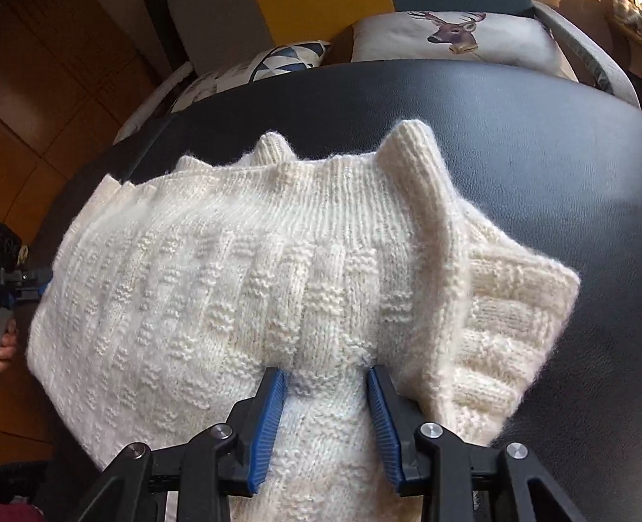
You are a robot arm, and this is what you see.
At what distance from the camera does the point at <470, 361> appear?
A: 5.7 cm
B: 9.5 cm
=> B
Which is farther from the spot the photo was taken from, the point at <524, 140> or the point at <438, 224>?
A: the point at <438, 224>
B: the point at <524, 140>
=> B
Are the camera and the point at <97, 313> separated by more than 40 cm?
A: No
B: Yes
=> A
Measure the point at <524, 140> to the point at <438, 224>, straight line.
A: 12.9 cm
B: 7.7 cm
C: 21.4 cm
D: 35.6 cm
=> A
